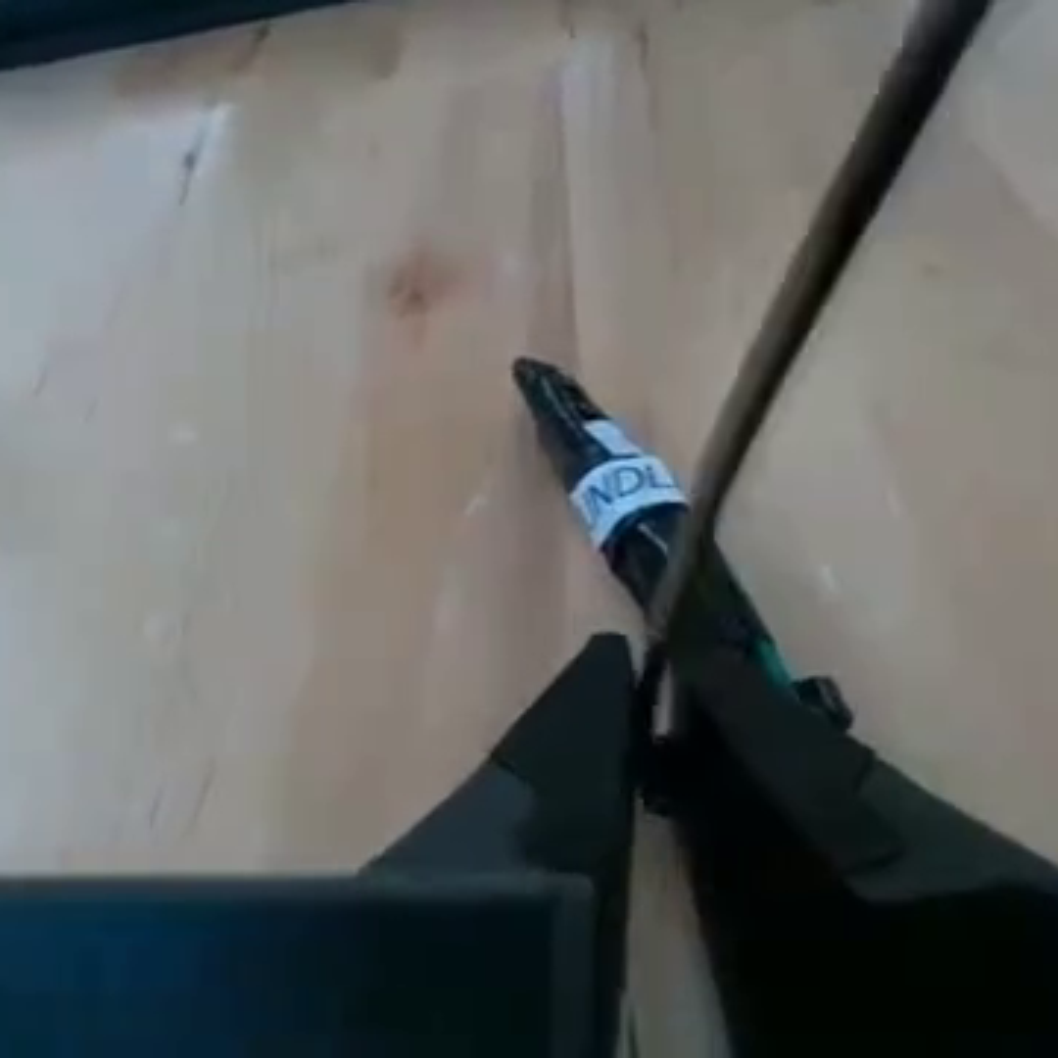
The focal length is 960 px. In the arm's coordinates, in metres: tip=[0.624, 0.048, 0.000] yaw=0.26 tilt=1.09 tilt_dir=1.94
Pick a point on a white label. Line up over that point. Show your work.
White label: at (627, 486)
Spot straight below the gripper: (659, 692)
Error right in the picture ≈ -0.002 m
Error up in the picture ≈ 0.025 m
Picture right, in the arm's axes = (cos(yaw), sin(yaw)) = (cos(0.26), sin(0.26)) = (0.966, 0.257)
Picture up, in the arm's axes = (-sin(yaw), cos(yaw)) = (-0.257, 0.966)
Move = error right × picture right + error up × picture up = -0.002 × (0.966, 0.257) + 0.025 × (-0.257, 0.966) = (-0.008, 0.024) m
Target = tip + move = (0.624, 0.048) + (-0.008, 0.024) = (0.616, 0.072) m
Length of the move = √((-0.008)² + 0.024²) = 0.025 m
Lined up to begin with (within 0.02 m)? 0.025 ≥ 0.02, so no
